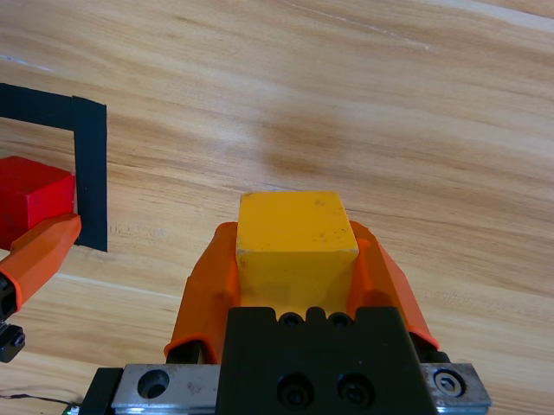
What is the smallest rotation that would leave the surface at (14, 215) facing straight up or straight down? ~6°.
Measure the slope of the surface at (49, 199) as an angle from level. ~85°.
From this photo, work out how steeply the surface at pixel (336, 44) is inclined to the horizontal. ~0°.
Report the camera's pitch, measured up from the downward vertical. ~25°.
